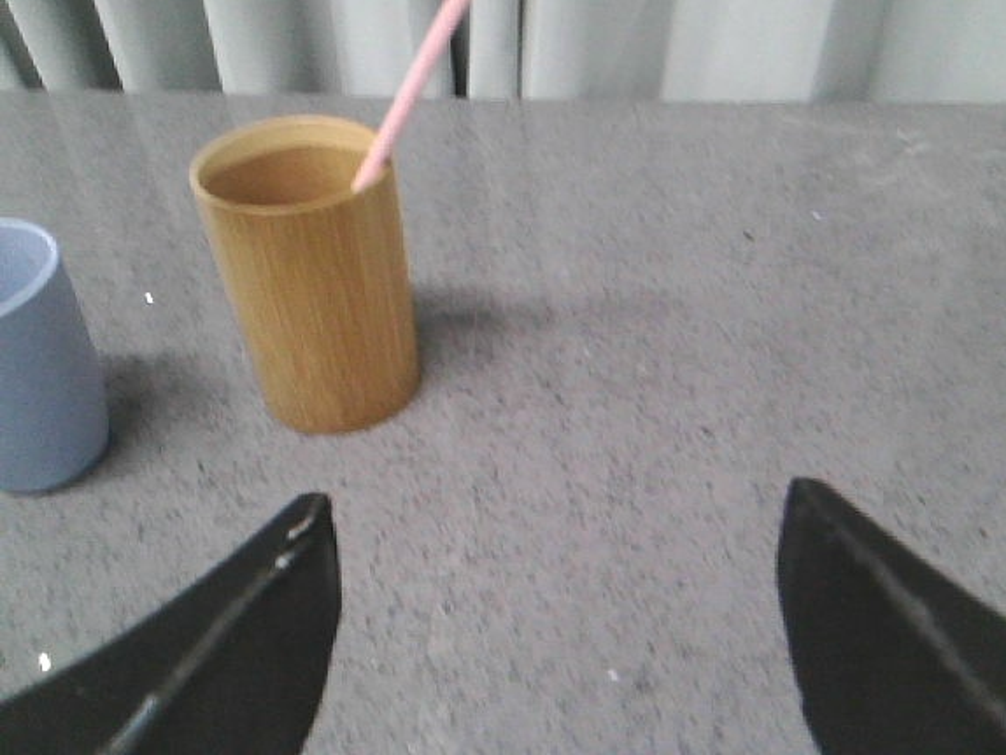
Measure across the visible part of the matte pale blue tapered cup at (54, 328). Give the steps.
Physical size ~ 11.3 cm
Opposite edges: (54, 240), (54, 487)
Size in pixels = 487 - 240 = 247 px
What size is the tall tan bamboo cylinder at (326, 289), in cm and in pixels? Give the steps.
Physical size ~ 14.8 cm
Opposite edges: (274, 120), (368, 424)
Size in pixels = sqrt((368 - 274)**2 + (424 - 120)**2) = 318 px
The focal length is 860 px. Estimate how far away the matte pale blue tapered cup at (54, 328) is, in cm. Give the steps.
Depth = focal length * physical size / size in pixels = 860 * 11.3 / 247 = 39.3 cm
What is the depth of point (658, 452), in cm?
41.1
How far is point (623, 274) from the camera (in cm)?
52.3
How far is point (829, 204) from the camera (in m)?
0.583
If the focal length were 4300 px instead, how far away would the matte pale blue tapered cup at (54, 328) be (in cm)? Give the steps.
Depth = focal length * physical size / size in pixels = 4300 * 11.3 / 247 = 196.7 cm
